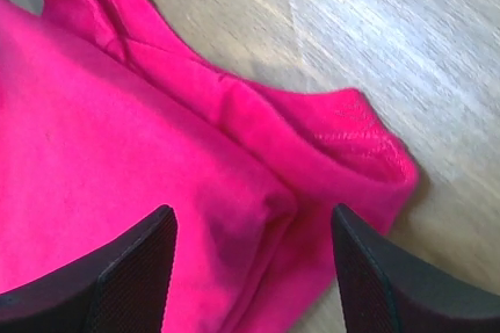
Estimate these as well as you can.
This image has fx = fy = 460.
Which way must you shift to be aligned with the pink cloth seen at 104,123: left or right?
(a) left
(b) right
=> a
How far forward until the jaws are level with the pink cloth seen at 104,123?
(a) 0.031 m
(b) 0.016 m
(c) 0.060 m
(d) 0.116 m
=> c
